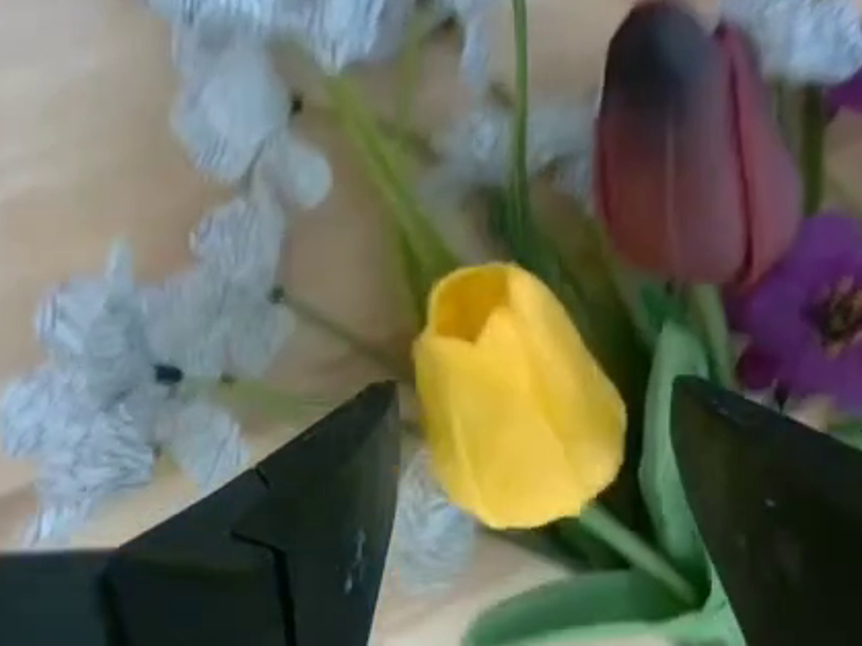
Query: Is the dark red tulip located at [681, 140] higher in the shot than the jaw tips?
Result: Yes.
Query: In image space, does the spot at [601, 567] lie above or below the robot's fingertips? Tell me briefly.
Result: In the picture, the spot at [601, 567] is below the robot's fingertips.
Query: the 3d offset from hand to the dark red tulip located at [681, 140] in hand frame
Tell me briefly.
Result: 0.022 m right, 0.041 m up and 0.005 m forward.
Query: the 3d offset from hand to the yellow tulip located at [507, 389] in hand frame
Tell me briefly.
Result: 0.005 m left, 0.007 m up and 0.009 m back.
